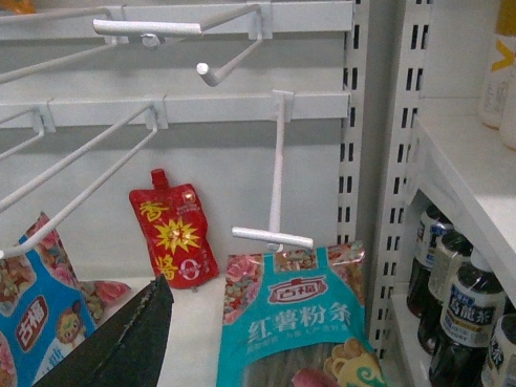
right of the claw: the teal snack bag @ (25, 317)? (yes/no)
no

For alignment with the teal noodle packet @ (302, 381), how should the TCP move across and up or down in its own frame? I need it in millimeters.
left by 8 millimeters, down by 296 millimeters

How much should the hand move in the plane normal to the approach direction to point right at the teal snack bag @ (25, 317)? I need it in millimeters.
left by 223 millimeters, down by 174 millimeters

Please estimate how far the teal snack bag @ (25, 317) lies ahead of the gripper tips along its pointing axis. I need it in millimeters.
163 millimeters

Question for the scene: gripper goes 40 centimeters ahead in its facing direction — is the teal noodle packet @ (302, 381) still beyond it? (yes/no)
no

